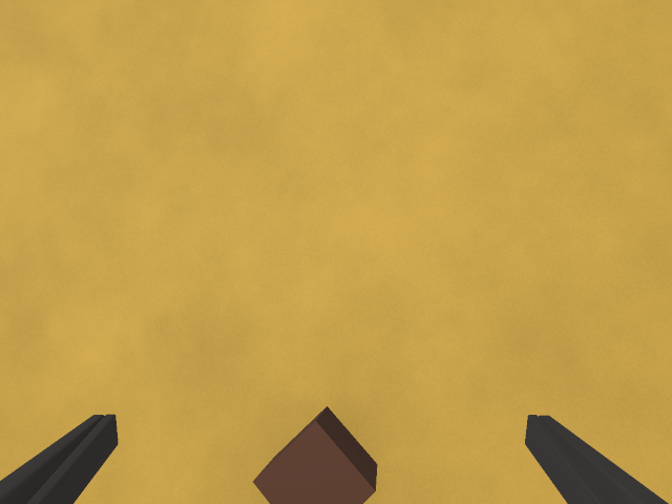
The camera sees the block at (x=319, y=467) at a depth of thirteen centimetres.
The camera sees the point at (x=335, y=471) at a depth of thirteen centimetres.
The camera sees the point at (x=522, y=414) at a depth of fifteen centimetres.
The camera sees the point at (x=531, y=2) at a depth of eighteen centimetres.
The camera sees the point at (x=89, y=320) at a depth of eighteen centimetres.
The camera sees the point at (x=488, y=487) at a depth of fifteen centimetres.
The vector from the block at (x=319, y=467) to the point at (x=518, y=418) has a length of seven centimetres.
